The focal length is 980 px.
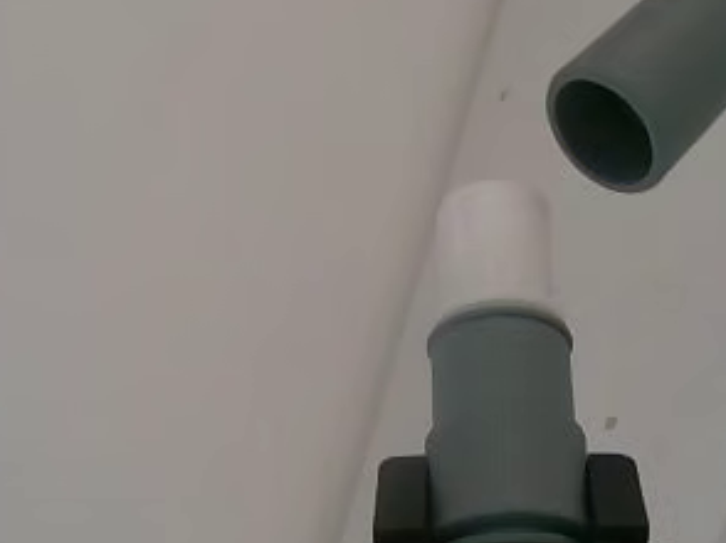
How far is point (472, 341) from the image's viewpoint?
0.522ft

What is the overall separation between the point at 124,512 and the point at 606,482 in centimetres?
33.3

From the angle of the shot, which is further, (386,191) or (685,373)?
(386,191)

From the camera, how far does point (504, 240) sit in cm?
16.8

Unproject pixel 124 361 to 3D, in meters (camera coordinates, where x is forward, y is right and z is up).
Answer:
(0.455, -0.107, -0.042)

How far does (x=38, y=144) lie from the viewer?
0.457 meters

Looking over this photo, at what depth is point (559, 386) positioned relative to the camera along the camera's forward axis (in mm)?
156

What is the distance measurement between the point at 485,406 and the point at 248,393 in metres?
0.345

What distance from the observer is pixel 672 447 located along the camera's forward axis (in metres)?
0.319

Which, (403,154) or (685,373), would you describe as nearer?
(685,373)

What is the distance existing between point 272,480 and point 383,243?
0.166m

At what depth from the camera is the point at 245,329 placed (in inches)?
19.65

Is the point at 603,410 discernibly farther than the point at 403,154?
No

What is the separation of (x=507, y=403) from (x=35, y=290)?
1.083ft

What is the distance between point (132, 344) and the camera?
1.508ft

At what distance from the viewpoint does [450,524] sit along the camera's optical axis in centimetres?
14.6

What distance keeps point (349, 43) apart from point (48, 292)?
256 millimetres

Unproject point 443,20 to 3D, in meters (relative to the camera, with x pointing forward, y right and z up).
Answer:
(0.675, 0.056, 0.167)

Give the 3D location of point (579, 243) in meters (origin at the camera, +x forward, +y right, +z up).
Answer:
(0.444, 0.100, 0.013)

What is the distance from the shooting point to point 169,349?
469mm

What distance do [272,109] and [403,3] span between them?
0.494ft
